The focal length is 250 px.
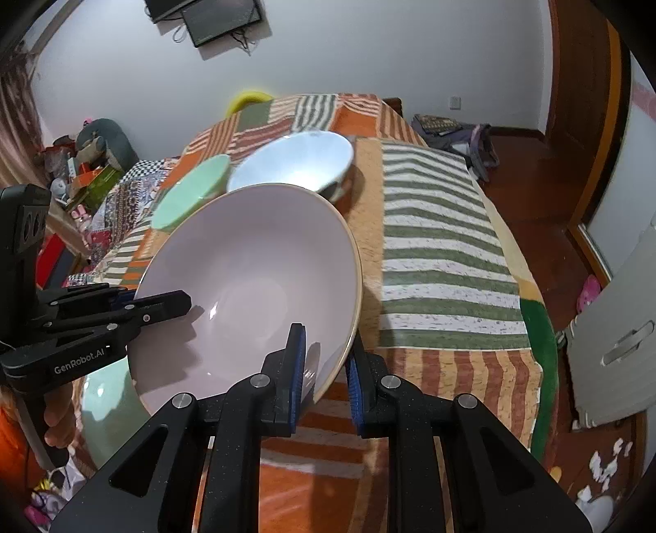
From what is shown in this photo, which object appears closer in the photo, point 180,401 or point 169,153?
point 180,401

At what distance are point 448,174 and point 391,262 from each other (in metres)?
0.174

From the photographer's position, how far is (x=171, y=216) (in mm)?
332

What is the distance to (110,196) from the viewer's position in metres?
0.761

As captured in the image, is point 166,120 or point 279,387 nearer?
point 279,387

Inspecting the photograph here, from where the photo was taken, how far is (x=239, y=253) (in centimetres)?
18.5

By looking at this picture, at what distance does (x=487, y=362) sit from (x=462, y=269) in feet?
0.258

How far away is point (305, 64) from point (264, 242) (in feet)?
4.689

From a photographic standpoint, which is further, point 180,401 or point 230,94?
point 230,94

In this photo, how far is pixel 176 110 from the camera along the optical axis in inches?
45.60

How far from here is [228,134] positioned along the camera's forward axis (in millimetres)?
645

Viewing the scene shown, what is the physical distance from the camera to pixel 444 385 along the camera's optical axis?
142 mm

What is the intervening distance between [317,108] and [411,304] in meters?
0.598

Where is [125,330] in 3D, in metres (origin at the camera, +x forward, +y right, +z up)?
(0.110, -0.112, -0.033)

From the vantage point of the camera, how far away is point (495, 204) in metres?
1.004

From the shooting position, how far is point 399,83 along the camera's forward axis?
114.1 centimetres

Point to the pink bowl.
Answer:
(254, 279)

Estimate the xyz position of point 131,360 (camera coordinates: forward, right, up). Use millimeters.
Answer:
(122, -122, -57)
